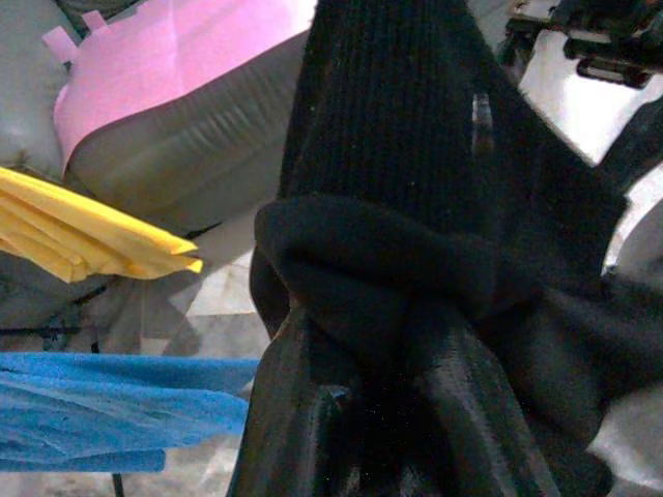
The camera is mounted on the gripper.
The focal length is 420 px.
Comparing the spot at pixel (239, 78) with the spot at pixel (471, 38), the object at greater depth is the spot at pixel (239, 78).
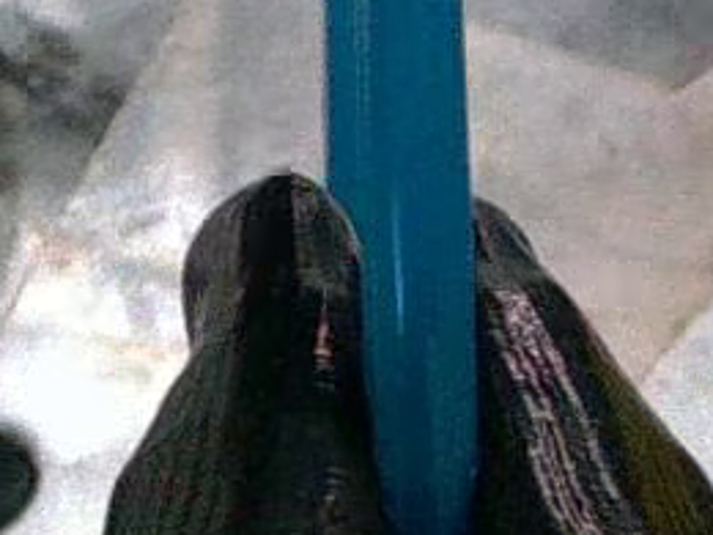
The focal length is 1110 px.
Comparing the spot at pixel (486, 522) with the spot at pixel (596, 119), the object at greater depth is the spot at pixel (596, 119).
